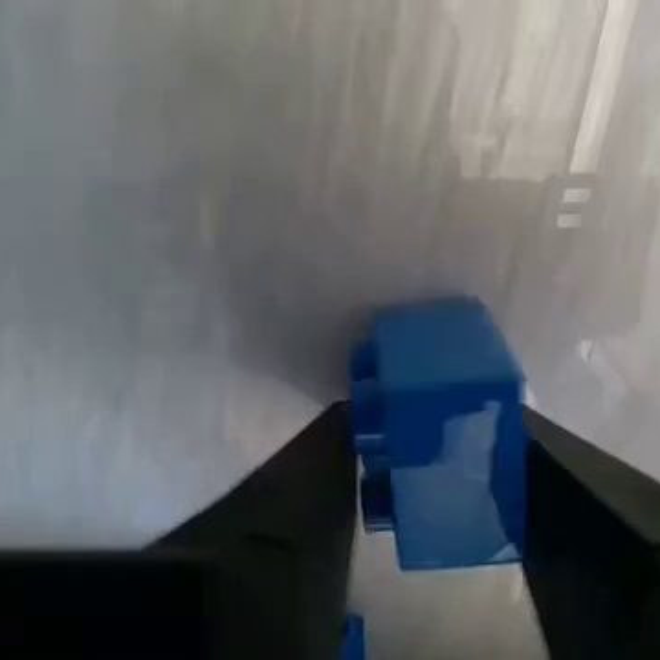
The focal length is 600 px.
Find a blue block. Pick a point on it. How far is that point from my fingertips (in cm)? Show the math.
Where the fingertips would meet: pixel (435, 433), depth ≈ 10.9 cm
Blue block: pixel (435, 431), depth ≈ 8.3 cm
Ahead = object depth − fingertip depth = 8.3 − 10.9 = -2.6 cm
Right of the fingertips ≈ -0.2 cm
Down from the fingertips ≈ -0.5 cm
Total distance = √(ahead² + right² + down²) = √((-2.6)² + (-0.2)² + (-0.5)²) = 2.7 cm
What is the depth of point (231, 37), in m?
0.091
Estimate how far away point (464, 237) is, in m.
0.103
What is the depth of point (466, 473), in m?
0.084
